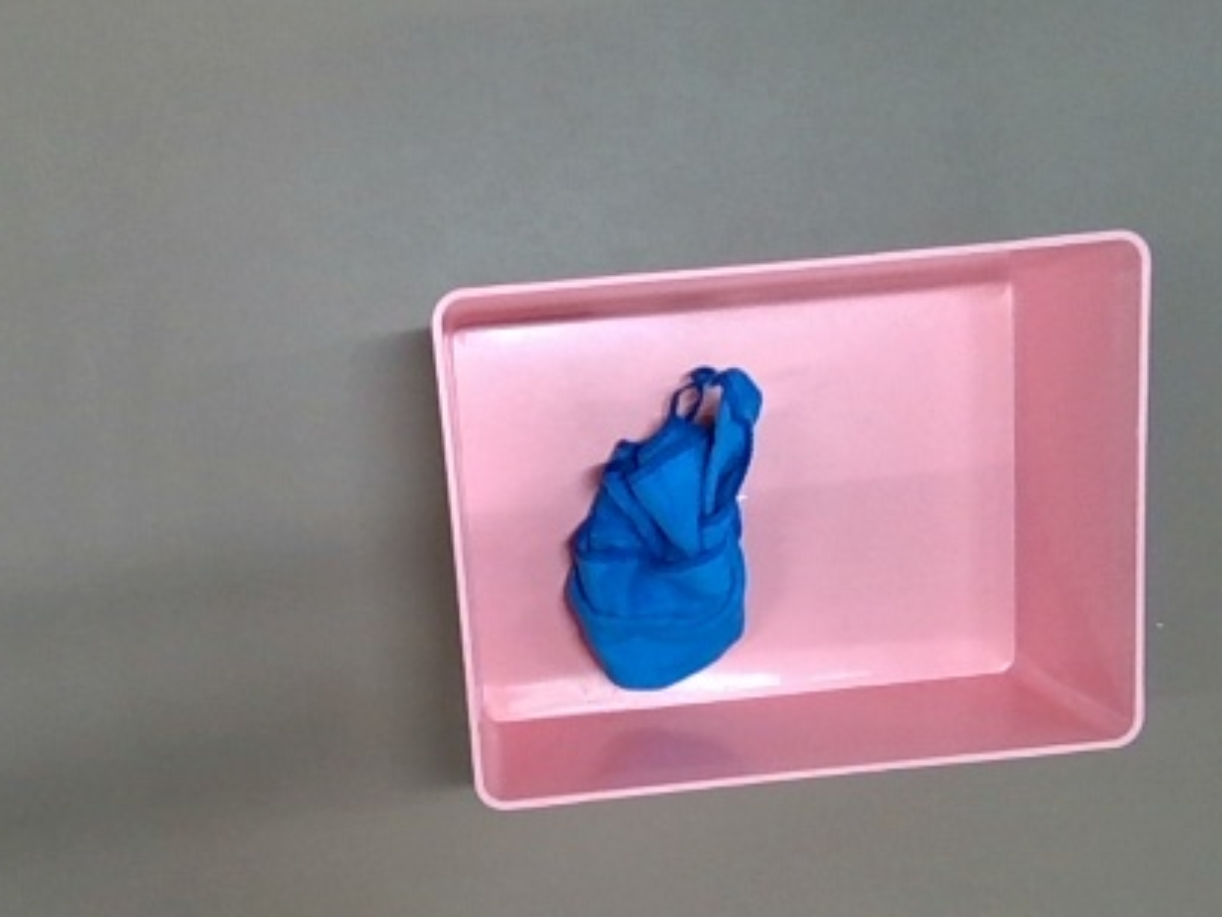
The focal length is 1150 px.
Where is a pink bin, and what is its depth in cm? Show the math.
Position in the image: (953, 431)
Edge pixels: (455, 551), (1144, 490)
Size in pixels = √((1144 - 455)² + (551 - 490)²) = 692 px
Physical size ≈ 33.1 cm
Distance = focal length × physical size / size in pixels = 1150 × 33.1 / 692 = 55.0 cm
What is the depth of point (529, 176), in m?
0.58
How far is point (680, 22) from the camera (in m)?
0.57
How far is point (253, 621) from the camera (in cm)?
62.1
